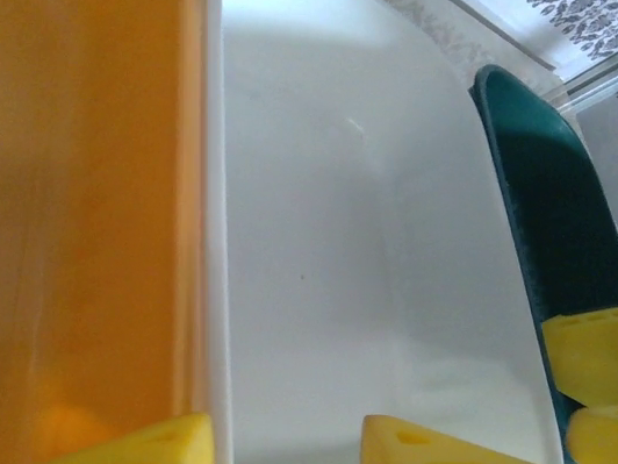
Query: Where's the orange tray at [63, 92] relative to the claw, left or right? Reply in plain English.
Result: My answer: left.
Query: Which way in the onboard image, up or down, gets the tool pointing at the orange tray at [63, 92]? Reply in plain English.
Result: Up, in the image.
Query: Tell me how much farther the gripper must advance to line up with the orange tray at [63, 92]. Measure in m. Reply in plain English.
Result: About 0.109 metres, forward only.
